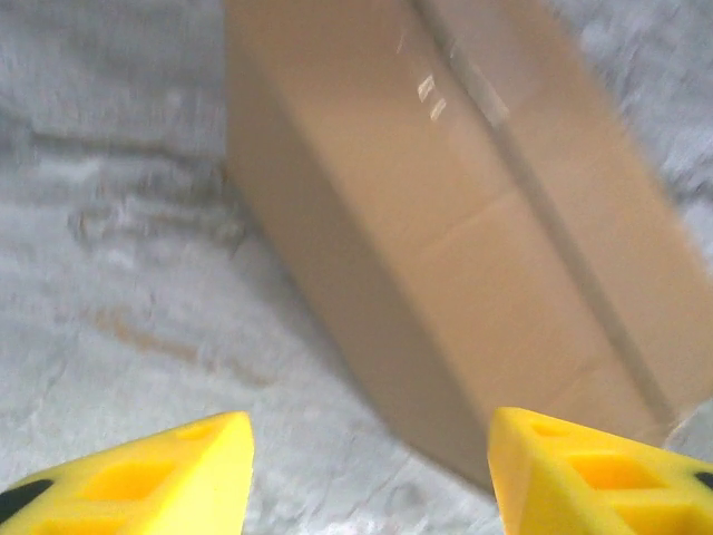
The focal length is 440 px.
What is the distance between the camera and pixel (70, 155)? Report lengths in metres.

0.276 metres

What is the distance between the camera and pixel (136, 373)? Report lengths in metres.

0.267 metres

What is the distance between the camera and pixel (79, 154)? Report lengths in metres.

0.277 metres

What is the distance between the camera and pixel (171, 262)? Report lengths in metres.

0.283 metres

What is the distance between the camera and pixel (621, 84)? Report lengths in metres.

0.436 metres

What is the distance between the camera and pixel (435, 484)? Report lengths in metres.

0.312 metres

